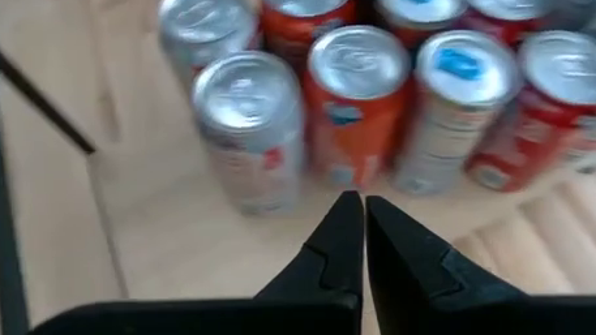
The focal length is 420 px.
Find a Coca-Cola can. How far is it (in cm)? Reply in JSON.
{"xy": [573, 73], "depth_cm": 24.4}
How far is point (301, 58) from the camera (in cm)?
27.7
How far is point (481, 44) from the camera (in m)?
0.24
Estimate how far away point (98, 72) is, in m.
0.44
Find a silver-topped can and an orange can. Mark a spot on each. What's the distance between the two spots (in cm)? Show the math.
Silver-topped can: at (244, 91), depth ≈ 22.9 cm
Orange can: at (357, 64), depth ≈ 24.4 cm
Offset across the image ≈ 6.5 cm
Depth offset = 24.4 - 22.9 = 1.5 cm
Distance = √(offset across the image² + depth offset²) = √(6.5² + 1.5²) = 6.7 cm
